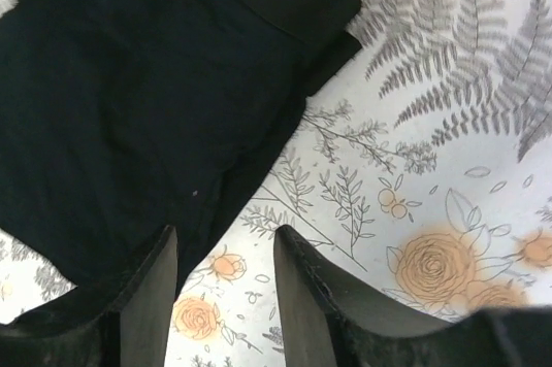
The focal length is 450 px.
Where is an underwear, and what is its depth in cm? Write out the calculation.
Location: (102, 127)
Edge pixels: (17, 3), (261, 182)
Span in pixels = sqrt((261 - 17)^2 + (182 - 3)^2) = 303 px
Actual span: about 16.3 cm
Depth = focal length * actual span / span in pixels = 450 * 16.3 / 303 = 24.2 cm
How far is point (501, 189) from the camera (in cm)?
24.0
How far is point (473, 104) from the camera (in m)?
0.237
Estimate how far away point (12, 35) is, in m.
0.240
